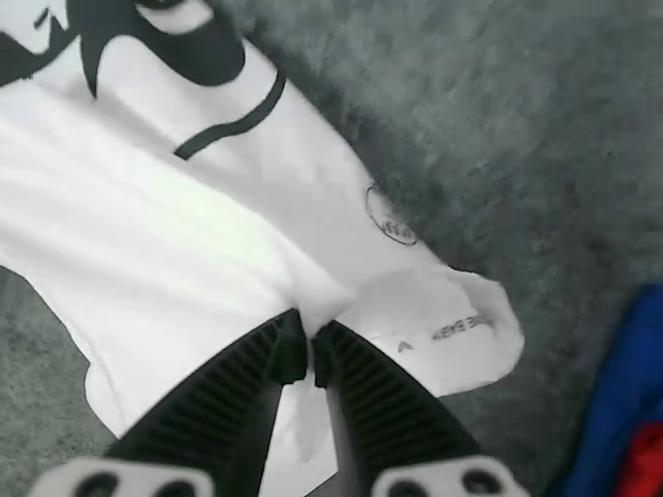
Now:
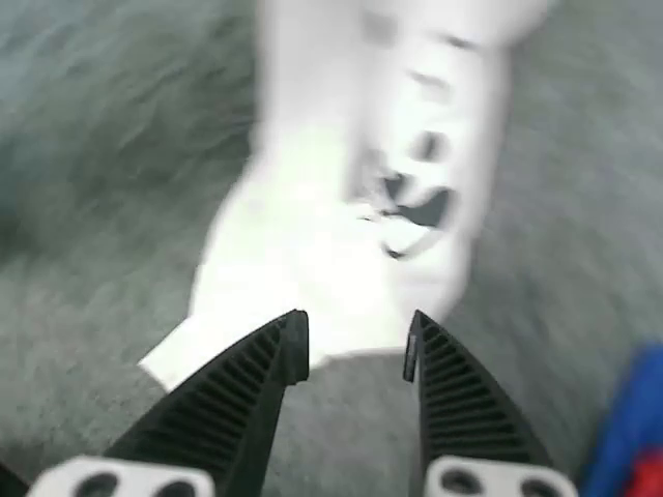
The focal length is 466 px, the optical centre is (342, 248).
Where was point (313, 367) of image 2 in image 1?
hidden
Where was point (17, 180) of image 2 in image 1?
out of view
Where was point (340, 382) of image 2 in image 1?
hidden
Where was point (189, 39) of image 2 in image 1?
out of view
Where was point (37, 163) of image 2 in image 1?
out of view
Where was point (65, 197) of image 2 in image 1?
out of view
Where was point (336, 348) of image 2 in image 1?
hidden
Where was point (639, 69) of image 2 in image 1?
out of view
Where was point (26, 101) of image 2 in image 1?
out of view
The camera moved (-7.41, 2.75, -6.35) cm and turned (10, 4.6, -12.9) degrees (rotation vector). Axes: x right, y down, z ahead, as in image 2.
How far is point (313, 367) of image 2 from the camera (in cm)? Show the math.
In image 1: hidden, so can't triangulate
Depth by eye ≈ 24.8 cm
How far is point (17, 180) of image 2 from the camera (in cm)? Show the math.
In image 1: out of view, so can't triangulate
Depth by eye ≈ 22.3 cm
